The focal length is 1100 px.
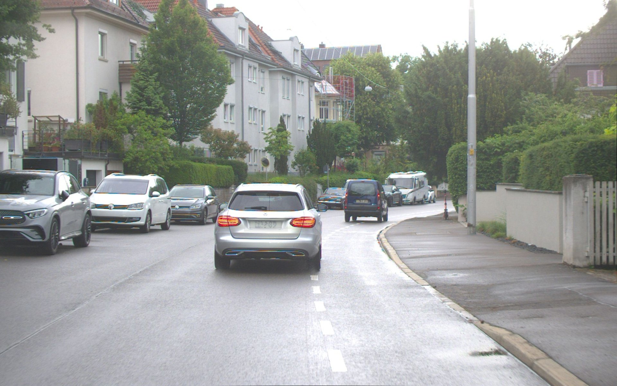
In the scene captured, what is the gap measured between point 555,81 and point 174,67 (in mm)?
18959

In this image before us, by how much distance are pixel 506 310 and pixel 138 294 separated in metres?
4.59

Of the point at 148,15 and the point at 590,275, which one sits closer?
the point at 590,275

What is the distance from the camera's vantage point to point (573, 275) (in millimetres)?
15702

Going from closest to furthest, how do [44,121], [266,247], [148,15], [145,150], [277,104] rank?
[266,247], [145,150], [44,121], [148,15], [277,104]

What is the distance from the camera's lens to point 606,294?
1320 cm

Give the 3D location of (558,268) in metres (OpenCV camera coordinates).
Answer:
(3.91, 1.22, 17.05)

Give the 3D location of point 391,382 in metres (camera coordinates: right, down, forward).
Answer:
(0.62, 1.40, 8.00)

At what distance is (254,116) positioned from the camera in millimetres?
73731

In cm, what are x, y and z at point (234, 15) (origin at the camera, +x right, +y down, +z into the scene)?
(-485, -1154, 7376)

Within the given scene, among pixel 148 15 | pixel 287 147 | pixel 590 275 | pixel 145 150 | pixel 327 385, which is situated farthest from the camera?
pixel 287 147

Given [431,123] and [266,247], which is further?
[431,123]

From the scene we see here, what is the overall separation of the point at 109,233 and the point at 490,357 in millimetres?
19494

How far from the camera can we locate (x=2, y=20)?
2409cm

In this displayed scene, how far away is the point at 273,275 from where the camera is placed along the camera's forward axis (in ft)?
55.1

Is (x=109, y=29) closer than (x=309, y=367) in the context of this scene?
No

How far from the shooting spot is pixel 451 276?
1673cm

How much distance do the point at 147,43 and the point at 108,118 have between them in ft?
36.6

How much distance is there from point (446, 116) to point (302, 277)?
35.6 metres

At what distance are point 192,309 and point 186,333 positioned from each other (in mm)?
1817

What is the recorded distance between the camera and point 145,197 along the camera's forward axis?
30.9m

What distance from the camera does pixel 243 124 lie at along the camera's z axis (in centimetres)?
7275

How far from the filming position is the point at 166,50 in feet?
186
